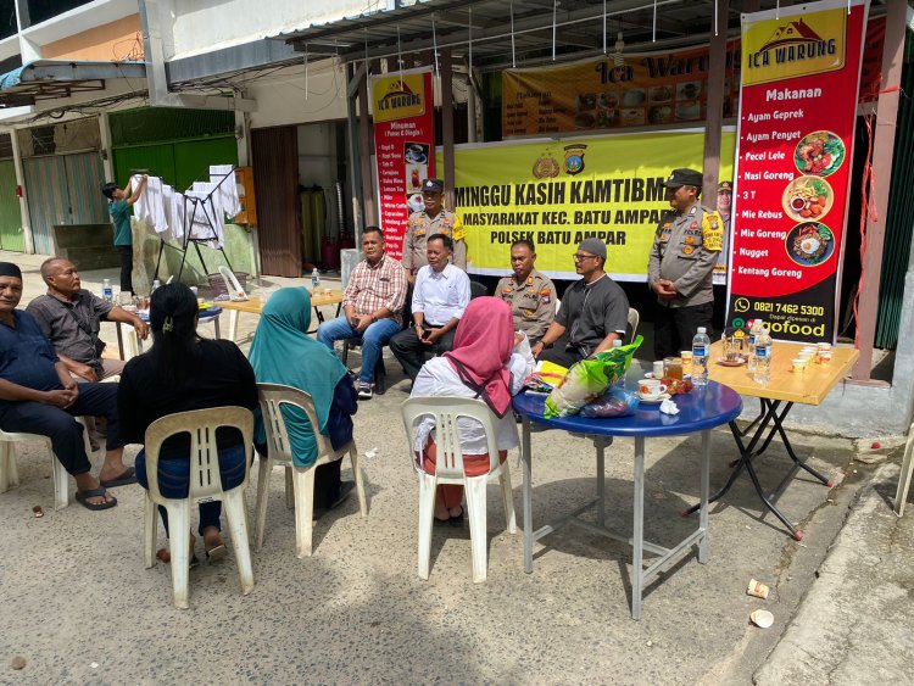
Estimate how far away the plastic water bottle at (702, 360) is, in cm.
366.2
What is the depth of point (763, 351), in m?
3.918
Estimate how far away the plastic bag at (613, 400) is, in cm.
301.0
